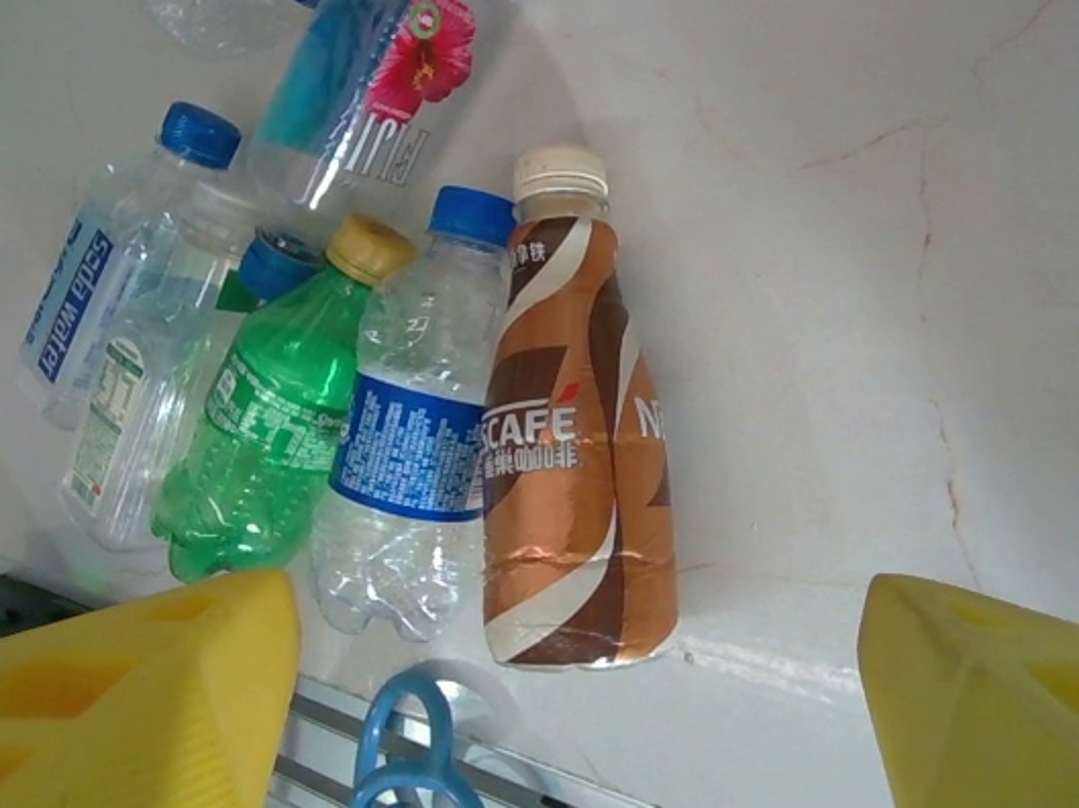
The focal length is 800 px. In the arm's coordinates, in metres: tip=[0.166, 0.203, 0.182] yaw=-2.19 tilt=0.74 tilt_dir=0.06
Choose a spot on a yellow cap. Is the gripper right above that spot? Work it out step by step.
Yellow cap: pixel (366, 249)
Going straight down, the gripper lands at: (858, 482)
Offset right in the picture ≈ -0.161 m
Offset up in the picture ≈ 0.077 m
Picture right, in the arm's axes = (cos(yaw), sin(yaw)) = (cos(-2.19), sin(-2.19)) = (-0.580, -0.814)
Picture up, in the arm's axes = (-sin(yaw), cos(yaw)) = (0.814, -0.580)
Move = offset right × picture right + offset up × picture up = -0.161 × (-0.580, -0.814) + 0.077 × (0.814, -0.580) = (0.156, 0.086) m
New position = tip + move = (0.166, 0.203) + (0.156, 0.086) = (0.322, 0.289) m
Distance to move = √(0.156² + 0.086²) = 0.178 m
Lined up (within 0.02 m)? 0.178 ≥ 0.02, so no
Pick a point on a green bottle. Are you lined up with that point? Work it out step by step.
Green bottle: pixel (235, 509)
Going straight down, the gripper lands at: (858, 482)
Offset right in the picture ≈ -0.221 m
Offset up in the picture ≈ -0.020 m
Picture right, in the arm's axes = (cos(yaw), sin(yaw)) = (cos(-2.19), sin(-2.19)) = (-0.580, -0.814)
Picture up, in the arm's axes = (-sin(yaw), cos(yaw)) = (0.814, -0.580)
Move = offset right × picture right + offset up × picture up = -0.221 × (-0.580, -0.814) + (-0.020) × (0.814, -0.580) = (0.112, 0.191) m
New position = tip + move = (0.166, 0.203) + (0.112, 0.191) = (0.278, 0.394) m
Distance to move = √(0.112² + 0.191²) = 0.221 m
Lined up (within 0.02 m)? 0.221 ≥ 0.02, so no
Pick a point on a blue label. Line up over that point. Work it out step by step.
Blue label: pixel (406, 458)
Going straight down, the gripper lands at: (858, 482)
Offset right in the picture ≈ -0.131 m
Offset up in the picture ≈ 0.005 m
Picture right, in the arm's axes = (cos(yaw), sin(yaw)) = (cos(-2.19), sin(-2.19)) = (-0.580, -0.814)
Picture up, in the arm's axes = (-sin(yaw), cos(yaw)) = (0.814, -0.580)
Move = offset right × picture right + offset up × picture up = -0.131 × (-0.580, -0.814) + 0.005 × (0.814, -0.580) = (0.080, 0.104) m
New position = tip + move = (0.166, 0.203) + (0.080, 0.104) = (0.246, 0.307) m
Distance to move = √(0.080² + 0.104²) = 0.131 m
Lined up before moving (within 0.02 m)? 0.131 ≥ 0.02, so no
